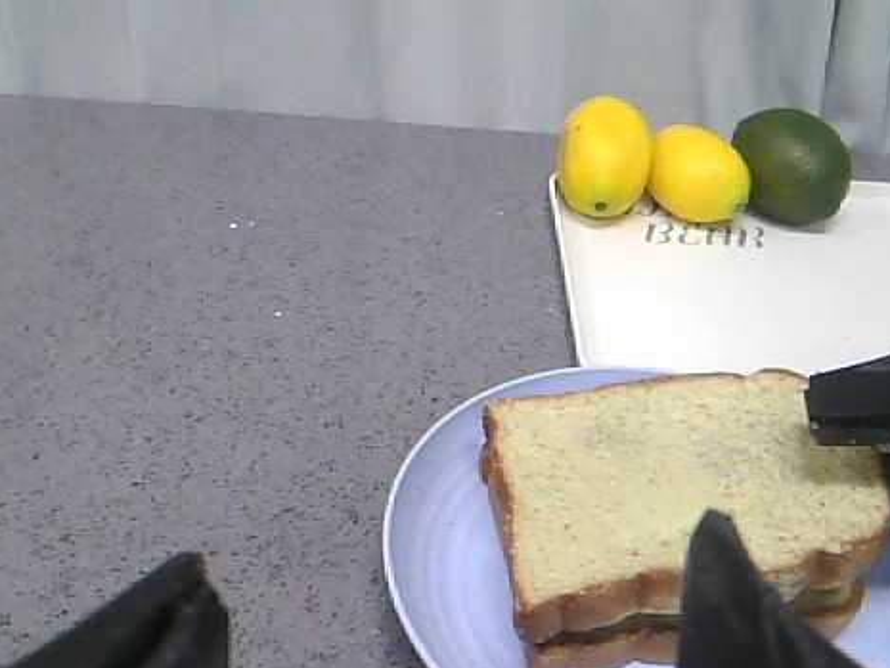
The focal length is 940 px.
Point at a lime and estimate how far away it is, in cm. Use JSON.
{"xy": [793, 165], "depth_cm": 60.4}
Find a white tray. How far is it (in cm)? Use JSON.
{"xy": [818, 278], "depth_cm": 58.7}
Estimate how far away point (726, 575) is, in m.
0.106
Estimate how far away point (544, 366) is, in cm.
49.8
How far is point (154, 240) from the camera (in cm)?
56.6
